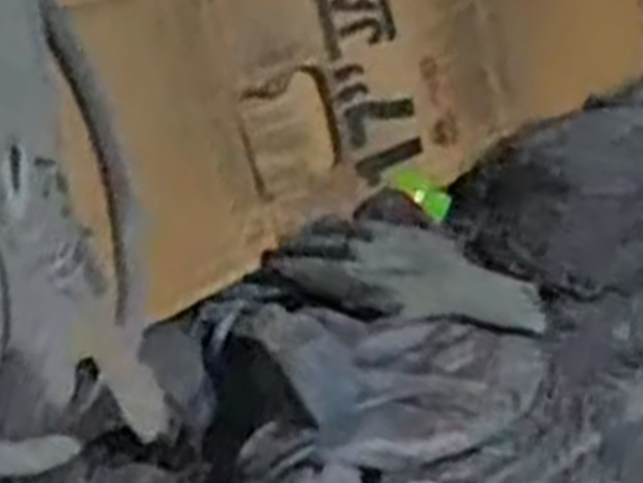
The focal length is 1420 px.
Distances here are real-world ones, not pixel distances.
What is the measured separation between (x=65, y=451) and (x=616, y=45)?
0.84 m

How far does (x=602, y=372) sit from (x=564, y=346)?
1.96 inches

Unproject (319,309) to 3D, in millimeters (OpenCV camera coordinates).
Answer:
(-1, 49, 1026)

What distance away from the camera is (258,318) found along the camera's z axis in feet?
3.41

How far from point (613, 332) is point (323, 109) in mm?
283

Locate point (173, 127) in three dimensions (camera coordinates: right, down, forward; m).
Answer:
(-0.107, -0.083, 1.057)

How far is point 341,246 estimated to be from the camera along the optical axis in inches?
41.48

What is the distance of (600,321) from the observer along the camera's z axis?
1074mm

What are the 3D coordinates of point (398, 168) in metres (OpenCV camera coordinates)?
(0.062, -0.058, 1.144)

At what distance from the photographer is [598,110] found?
1.13 metres

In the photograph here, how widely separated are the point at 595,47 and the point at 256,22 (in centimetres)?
42.2

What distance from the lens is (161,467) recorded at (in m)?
1.01

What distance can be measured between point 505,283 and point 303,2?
0.26m

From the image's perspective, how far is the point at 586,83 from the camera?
53.85 inches

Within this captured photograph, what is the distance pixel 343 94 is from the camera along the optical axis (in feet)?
3.69

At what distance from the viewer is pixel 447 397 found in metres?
1.00

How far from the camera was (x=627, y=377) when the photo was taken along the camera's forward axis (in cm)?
110.1

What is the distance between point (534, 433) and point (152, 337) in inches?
11.29
